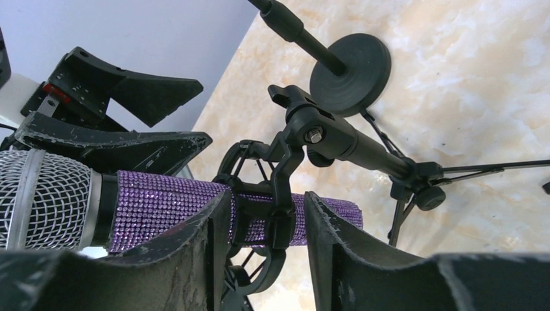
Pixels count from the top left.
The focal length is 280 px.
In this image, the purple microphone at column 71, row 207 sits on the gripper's left.
